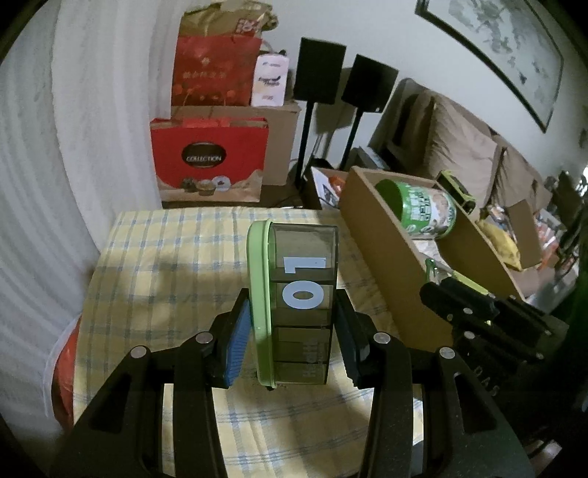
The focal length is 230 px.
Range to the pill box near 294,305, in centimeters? 10.4 cm.
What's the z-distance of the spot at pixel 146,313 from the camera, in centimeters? 21.7 cm.
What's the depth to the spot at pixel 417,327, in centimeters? 22.6 cm.
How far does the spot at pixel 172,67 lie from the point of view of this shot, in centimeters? 40.3 cm.
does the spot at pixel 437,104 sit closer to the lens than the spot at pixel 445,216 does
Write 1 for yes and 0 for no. 0
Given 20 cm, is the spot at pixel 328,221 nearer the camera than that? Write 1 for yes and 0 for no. 0
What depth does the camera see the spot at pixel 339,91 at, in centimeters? 87.6 cm.
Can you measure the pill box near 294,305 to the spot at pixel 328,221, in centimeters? 29.8 cm.
